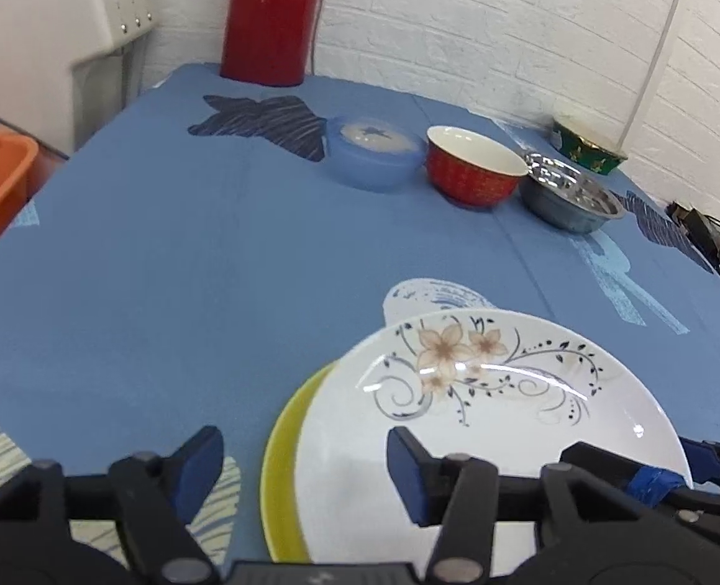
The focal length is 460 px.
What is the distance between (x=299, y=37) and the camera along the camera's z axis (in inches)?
24.88

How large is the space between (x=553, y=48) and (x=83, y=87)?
810 millimetres

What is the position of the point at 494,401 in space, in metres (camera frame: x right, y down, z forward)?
(0.064, 0.051, 0.209)

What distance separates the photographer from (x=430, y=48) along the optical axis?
0.741 m

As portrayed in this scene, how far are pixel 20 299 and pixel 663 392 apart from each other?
467mm

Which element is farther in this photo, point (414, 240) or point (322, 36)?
point (322, 36)

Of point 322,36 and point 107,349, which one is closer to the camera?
point 107,349

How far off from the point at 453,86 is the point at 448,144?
399 mm

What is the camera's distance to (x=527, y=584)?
5.3cm

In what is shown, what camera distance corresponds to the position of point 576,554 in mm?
58

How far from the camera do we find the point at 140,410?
19.9 centimetres

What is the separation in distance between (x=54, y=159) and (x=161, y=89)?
0.652 feet

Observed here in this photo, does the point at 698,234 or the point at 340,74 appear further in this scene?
the point at 698,234

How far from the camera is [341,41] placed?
0.722 m

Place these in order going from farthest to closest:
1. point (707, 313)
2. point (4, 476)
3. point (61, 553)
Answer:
point (707, 313) → point (4, 476) → point (61, 553)

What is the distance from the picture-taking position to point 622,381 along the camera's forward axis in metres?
0.199

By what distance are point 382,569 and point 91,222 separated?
326 millimetres

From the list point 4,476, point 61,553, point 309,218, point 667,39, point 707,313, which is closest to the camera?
point 61,553

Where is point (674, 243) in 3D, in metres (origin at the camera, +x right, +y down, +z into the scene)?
(0.490, -0.085, 0.596)

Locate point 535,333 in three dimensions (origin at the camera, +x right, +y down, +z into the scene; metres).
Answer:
(0.087, 0.019, 0.217)

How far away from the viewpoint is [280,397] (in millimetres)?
228

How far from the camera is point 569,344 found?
0.703ft

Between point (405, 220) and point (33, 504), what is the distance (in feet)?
1.179
